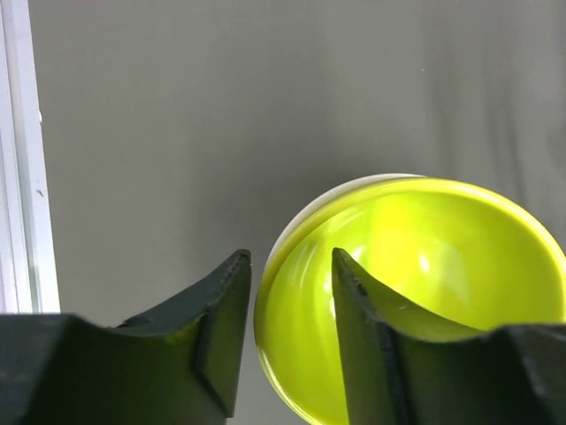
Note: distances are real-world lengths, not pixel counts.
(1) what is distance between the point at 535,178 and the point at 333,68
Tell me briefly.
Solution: approx 13.0 centimeters
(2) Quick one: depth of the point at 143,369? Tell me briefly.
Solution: Around 5.1 centimeters.
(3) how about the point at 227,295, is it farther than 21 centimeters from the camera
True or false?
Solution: false
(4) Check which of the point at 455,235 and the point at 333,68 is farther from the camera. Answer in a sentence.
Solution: It would be the point at 333,68.
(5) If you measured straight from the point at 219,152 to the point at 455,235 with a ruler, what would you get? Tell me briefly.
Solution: Roughly 13.6 centimeters in a straight line.
